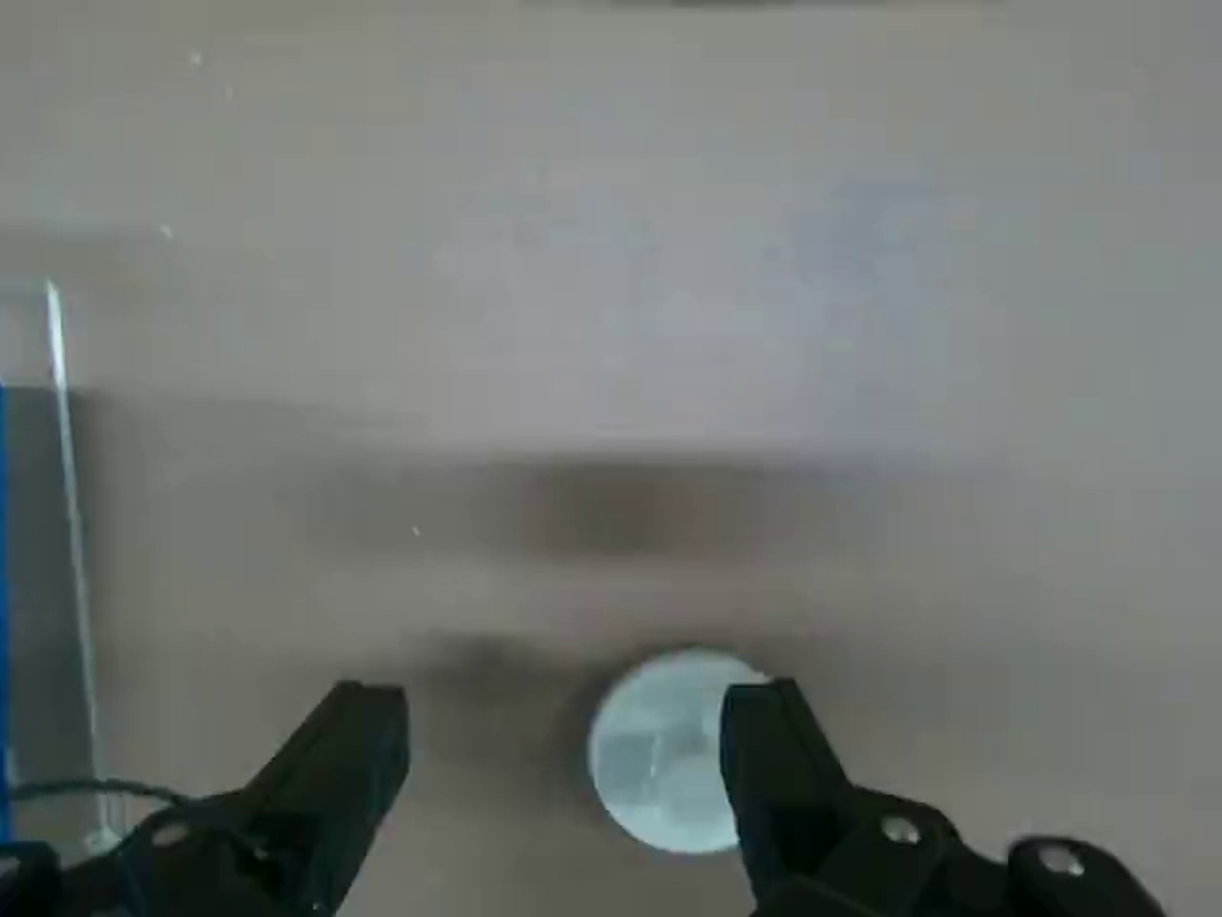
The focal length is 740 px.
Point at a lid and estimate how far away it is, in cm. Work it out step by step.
Location: (663, 751)
Edges: (652, 844), (688, 651)
Size in pixels = √((688 - 652)² + (844 - 651)²) = 196 px
True size ≈ 5.9 cm
Depth = focal length · true size / size in pixels = 740 · 5.9 / 196 = 22.3 cm
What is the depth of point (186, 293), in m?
0.22
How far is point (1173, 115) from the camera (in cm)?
20.1
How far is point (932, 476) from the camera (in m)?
0.21
